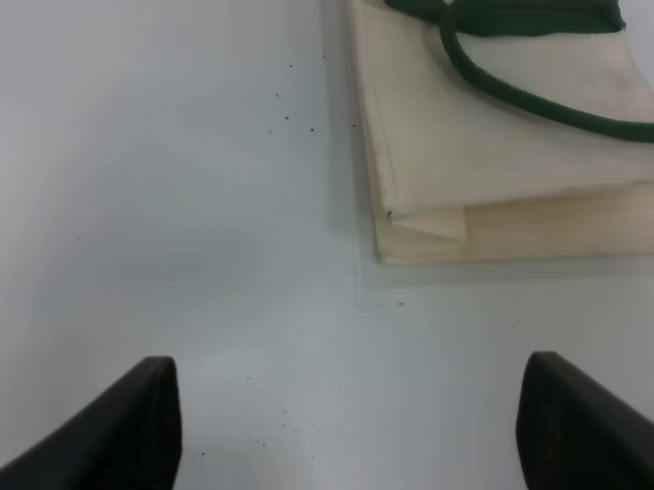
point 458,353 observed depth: 0.38m.
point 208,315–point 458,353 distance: 0.16m.
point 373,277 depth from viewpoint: 0.41m.
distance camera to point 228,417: 0.36m.
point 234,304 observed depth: 0.40m.
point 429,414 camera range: 0.36m.
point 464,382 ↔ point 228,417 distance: 0.14m.
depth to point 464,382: 0.37m.
